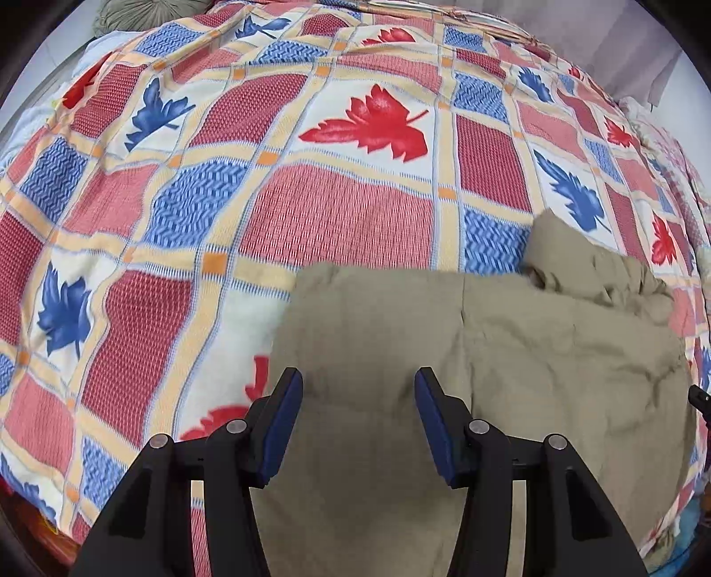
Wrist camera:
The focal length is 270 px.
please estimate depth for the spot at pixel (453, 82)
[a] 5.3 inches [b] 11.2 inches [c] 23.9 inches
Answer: [b]
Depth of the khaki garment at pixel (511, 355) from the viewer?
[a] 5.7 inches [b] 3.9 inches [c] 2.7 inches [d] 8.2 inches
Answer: [a]
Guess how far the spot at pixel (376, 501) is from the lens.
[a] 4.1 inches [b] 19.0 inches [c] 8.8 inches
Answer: [a]
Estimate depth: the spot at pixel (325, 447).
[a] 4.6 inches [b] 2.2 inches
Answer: [a]
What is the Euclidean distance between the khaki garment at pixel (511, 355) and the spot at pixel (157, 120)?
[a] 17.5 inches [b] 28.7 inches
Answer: [a]
